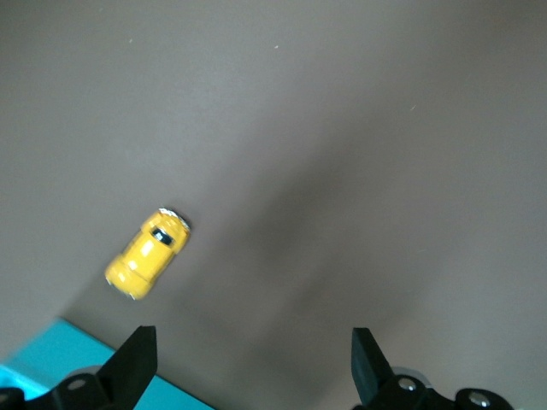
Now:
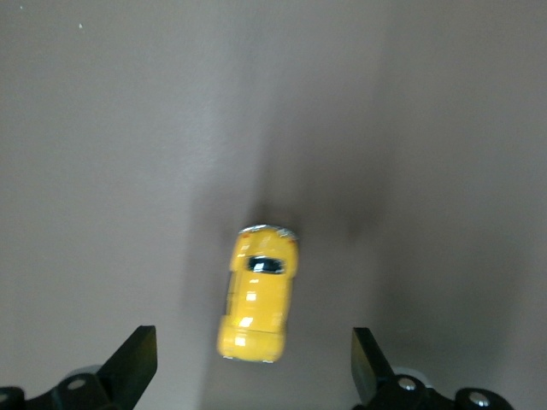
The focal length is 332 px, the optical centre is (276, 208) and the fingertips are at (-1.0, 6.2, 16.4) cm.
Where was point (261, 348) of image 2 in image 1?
[132, 285]
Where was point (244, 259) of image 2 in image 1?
[152, 226]
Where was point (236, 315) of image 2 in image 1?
[128, 257]
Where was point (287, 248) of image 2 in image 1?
[181, 235]
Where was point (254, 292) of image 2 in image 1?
[147, 249]
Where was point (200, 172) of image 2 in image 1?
[154, 161]
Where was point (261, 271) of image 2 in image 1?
[158, 239]
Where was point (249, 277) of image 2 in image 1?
[149, 239]
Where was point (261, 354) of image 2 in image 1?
[130, 289]
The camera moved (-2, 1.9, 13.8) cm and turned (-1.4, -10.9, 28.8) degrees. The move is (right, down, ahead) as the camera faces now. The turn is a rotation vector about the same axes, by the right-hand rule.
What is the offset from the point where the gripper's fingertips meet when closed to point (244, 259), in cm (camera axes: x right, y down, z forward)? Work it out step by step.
Match in image 1: (152, 226)
Lens distortion: small
Without the rotation = (152, 226) rotated by (1.4, 10.9, -28.8) degrees = (238, 257)
Disparity in x = 238 - 244 = -6 px, too small to triangulate
Estimated depth ≈ 21.4 cm
Right of the camera = (x - centre x) * depth / focal length = (244 - 276) * 21.4 / 332 = -2.1 cm
Down from the camera = (y - centre y) * depth / focal length = (259 - 208) * 21.4 / 332 = 3.3 cm
Offset = (right, down, depth) - fingertips = (-2.1, 3.3, 21.4) - (-1.0, 6.2, 16.4) = (-1.1, -2.9, 5.0) cm
Between the fingers? no
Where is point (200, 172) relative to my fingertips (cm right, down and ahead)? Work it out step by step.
Match in image 1: (154, 161)
Lens distortion: small
Without the rotation = (154, 161) rotated by (1.4, 10.9, -28.8) degrees = (210, 202)
Disparity in y = 202 - 172 = 30 px
Pixels from centre = 202 - 208 = -6 px
Depth = (focal length * move down - pixels from centre * move ahead) / disparity = (332 * 1.9 - (-6) * 13.8) / 30 = (630.8 - (-82.8)) / 30 = 713.6 / 30 = 23.8 cm
Right of the camera = (x - centre x) * depth / focal length = (200 - 276) * 23.8 / 332 = -5.4 cm
Down from the camera = (y - centre y) * depth / focal length = (172 - 208) * 23.8 / 332 = -2.6 cm
Offset = (right, down, depth) - fingertips = (-5.4, -2.6, 23.8) - (-1.0, 6.2, 16.4) = (-4.4, -8.8, 7.4) cm
Between the fingers? no
